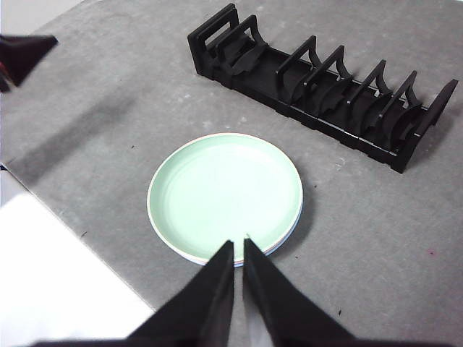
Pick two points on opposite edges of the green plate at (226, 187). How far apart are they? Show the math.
True size ≈ 20.2 cm
Edge pixels: (148, 195), (302, 202)
Size in pixels = √((302 − 148)² + (202 − 195)²) = 154 px
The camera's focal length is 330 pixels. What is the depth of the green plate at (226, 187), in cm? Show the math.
Distance from the camera = focal length × true size ÷ size in pixels = 330 × 20.2 ÷ 154 = 43.3 cm
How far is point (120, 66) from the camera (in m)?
0.67
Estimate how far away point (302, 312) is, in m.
0.07
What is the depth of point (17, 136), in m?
0.58
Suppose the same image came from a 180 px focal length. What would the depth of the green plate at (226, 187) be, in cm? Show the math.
Distance from the camera = focal length × true size ÷ size in pixels = 180 × 20.2 ÷ 154 = 23.6 cm
